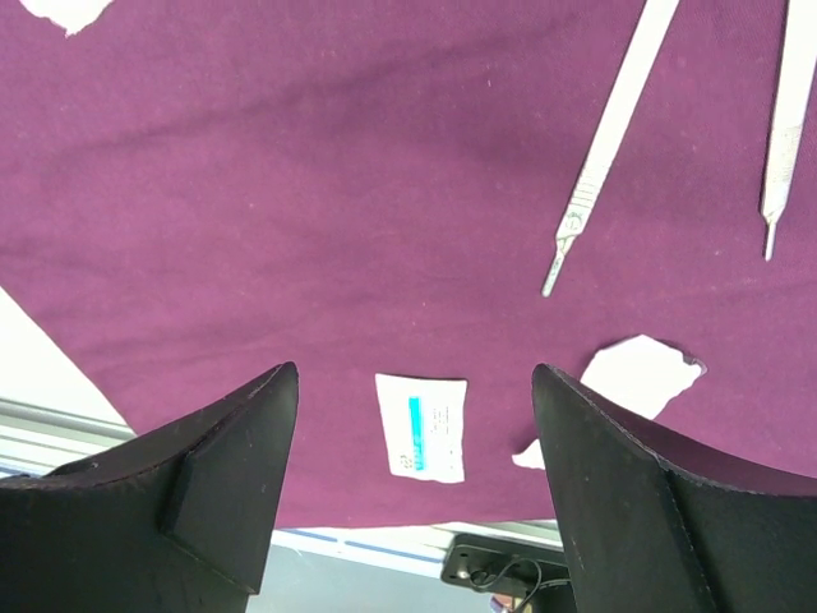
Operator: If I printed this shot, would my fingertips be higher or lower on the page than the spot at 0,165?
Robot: Lower.
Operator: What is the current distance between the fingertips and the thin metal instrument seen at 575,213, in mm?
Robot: 100 millimeters.
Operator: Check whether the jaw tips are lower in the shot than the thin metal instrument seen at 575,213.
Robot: Yes.
